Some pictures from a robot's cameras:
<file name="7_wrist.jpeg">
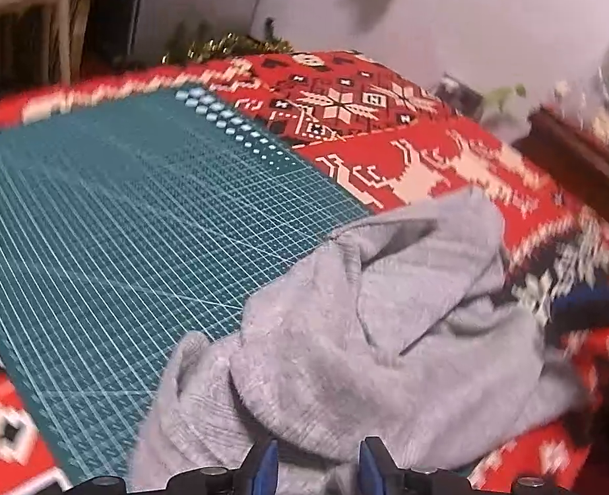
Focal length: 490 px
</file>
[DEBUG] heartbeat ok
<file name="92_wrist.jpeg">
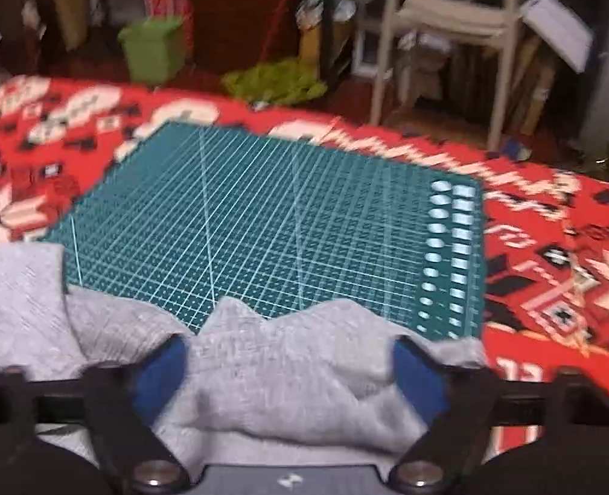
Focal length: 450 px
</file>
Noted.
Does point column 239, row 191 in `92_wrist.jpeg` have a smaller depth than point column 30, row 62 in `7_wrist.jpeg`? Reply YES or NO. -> YES.
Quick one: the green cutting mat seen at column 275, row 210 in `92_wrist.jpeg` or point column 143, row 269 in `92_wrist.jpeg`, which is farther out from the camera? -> green cutting mat seen at column 275, row 210 in `92_wrist.jpeg`
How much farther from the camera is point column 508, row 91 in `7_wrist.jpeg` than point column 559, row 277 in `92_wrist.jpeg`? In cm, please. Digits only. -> 97.0
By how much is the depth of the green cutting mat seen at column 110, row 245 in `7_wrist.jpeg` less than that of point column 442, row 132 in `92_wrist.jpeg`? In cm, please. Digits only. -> 107.1
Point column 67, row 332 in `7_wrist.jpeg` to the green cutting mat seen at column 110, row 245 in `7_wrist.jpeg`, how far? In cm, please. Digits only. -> 7.4
